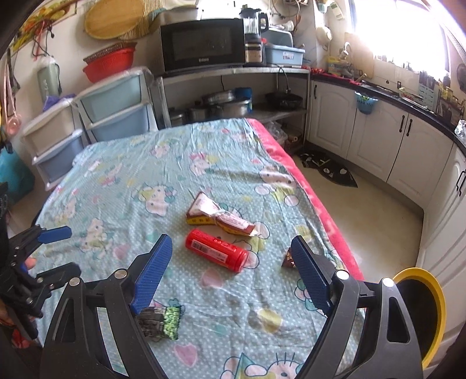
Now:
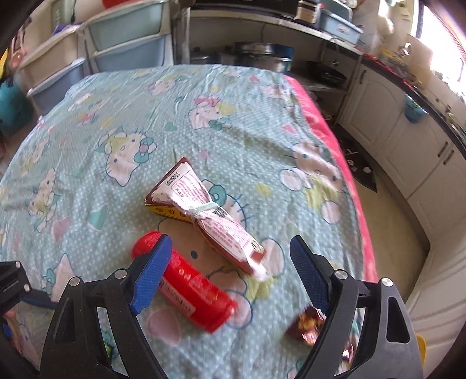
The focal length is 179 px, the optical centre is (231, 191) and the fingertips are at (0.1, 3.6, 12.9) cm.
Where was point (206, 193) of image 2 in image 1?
[217, 206]
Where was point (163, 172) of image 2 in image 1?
[187, 203]
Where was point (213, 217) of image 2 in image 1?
[224, 214]
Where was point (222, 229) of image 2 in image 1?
[230, 218]
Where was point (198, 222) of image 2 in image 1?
[218, 217]
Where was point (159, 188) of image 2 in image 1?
[192, 208]
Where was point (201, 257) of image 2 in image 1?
[223, 238]
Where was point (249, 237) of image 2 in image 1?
[245, 220]
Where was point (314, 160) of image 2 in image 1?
[274, 175]
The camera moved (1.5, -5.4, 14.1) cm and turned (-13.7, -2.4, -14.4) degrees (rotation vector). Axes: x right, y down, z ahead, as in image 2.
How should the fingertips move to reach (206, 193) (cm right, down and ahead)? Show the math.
Match in image 1: (217, 206)
Lens distortion: small
With the camera's turn undone = (217, 206) rotated by (13.7, 2.4, 14.4) degrees = (226, 160)
Shift in y = 160 − 193 = -33 px
Pixels from centre = 160 − 191 = -31 px
Depth = (focal length × move down − pixels from centre × move ahead) / shift = (179 × (-5.4) − (-31) × 14.1) / (-33) = (-966.6 − (-437.1)) / (-33) = -529.5 / (-33) = 16.0 cm
Right of the camera = (x − centre x) × depth / focal length = (206 − 231) × 16.0 / 179 = -2.2 cm
Down from the camera = (y − centre y) × depth / focal length = (193 − 191) × 16.0 / 179 = 0.2 cm
Offset = (right, down, depth) − fingertips = (-2.2, 0.2, 16.0) − (0.1, 3.6, 12.9) = (-2.3, -3.4, 3.1) cm
Would the fingertips close on that exact spot? no
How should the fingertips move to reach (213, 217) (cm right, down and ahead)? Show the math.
Match in image 1: (224, 214)
Lens distortion: small
With the camera's turn undone = (224, 214) rotated by (13.7, 2.4, 14.4) degrees = (231, 170)
Shift in y = 170 − 217 = -47 px
Pixels from centre = 170 − 191 = -21 px
Depth = (focal length × move down − pixels from centre × move ahead) / shift = (179 × (-5.4) − (-21) × 14.1) / (-47) = (-966.6 − (-296.1)) / (-47) = -670.5 / (-47) = 14.3 cm
Right of the camera = (x − centre x) × depth / focal length = (213 − 231) × 14.3 / 179 = -1.4 cm
Down from the camera = (y − centre y) × depth / focal length = (217 − 191) × 14.3 / 179 = 2.1 cm
Offset = (right, down, depth) − fingertips = (-1.4, 2.1, 14.3) − (0.1, 3.6, 12.9) = (-1.5, -1.5, 1.4) cm
Would the fingertips close on that exact spot? no
